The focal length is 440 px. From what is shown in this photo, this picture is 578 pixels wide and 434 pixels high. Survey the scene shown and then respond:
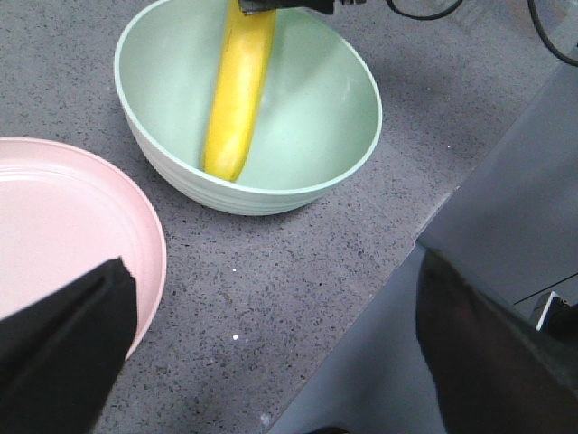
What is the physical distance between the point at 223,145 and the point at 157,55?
0.294ft

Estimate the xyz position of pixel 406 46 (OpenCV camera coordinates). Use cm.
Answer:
(15.0, -19.2, 57.0)

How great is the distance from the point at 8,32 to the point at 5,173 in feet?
0.553

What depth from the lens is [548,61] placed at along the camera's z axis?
2.119 feet

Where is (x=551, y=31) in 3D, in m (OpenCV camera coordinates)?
(0.412, -0.261, 0.703)

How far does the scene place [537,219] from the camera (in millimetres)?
998

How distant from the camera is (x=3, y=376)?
6.3 cm

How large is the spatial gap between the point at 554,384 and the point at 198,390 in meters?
0.266

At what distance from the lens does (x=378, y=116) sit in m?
0.335

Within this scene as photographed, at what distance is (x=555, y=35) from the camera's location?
27.46 inches

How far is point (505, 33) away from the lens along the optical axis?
0.657 meters

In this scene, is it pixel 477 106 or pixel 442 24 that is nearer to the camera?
pixel 477 106

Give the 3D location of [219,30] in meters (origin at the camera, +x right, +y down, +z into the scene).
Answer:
(-0.061, -0.144, 0.385)

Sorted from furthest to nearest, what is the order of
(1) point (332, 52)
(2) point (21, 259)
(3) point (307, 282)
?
1. (1) point (332, 52)
2. (3) point (307, 282)
3. (2) point (21, 259)

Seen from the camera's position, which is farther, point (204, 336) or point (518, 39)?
point (518, 39)

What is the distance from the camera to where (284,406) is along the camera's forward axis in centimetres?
30.1

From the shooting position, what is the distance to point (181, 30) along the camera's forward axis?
365 millimetres

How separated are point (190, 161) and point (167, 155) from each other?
101mm

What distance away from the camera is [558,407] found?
0.211ft

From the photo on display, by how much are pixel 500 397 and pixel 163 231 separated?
0.299m

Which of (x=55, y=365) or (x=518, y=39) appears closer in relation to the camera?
(x=55, y=365)

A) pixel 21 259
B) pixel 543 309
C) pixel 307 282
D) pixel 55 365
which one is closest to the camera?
pixel 55 365
